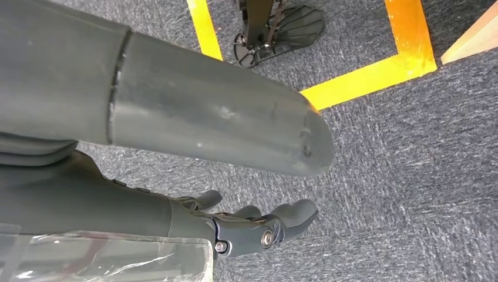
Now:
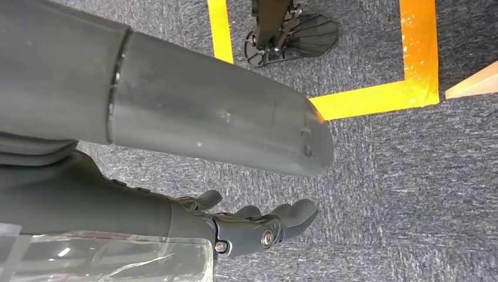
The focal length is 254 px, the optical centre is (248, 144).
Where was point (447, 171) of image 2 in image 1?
[458, 135]
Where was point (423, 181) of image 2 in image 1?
[436, 150]
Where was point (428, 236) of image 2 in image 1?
[452, 205]
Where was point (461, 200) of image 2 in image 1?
[479, 162]
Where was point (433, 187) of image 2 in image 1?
[447, 154]
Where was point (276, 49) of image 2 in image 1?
[267, 45]
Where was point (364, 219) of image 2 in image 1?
[383, 200]
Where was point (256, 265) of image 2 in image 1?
[280, 269]
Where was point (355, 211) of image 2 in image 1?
[373, 193]
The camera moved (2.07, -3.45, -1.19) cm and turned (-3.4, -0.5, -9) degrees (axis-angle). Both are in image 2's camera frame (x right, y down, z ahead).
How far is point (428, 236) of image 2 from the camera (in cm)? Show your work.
Same point in image 1: (452, 205)
Lens distortion: small
With the camera's turn undone = (452, 205) rotated by (3.4, 0.5, 9) degrees = (442, 221)
Disparity in y = 221 - 236 = -15 px
Pixels from centre = 221 - 144 = 77 px
Depth = (focal length * move down - pixels from centre * move ahead) / disparity = (254 * (-3.45) - 77 * (-1.19)) / (-15) = (-876.3 - (-91.63)) / (-15) = -784.67 / (-15) = 52.3 cm
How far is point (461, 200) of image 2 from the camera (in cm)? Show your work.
Same point in image 1: (479, 162)
Lens distortion: small
With the camera's turn undone = (479, 162) rotated by (3.4, 0.5, 9) degrees = (477, 183)
Disparity in y = 183 - 200 = -17 px
Pixels from centre = 183 - 144 = 39 px
Depth = (focal length * move down - pixels from centre * move ahead) / disparity = (254 * (-3.45) - 39 * (-1.19)) / (-17) = (-876.3 - (-46.41)) / (-17) = -829.89 / (-17) = 48.8 cm
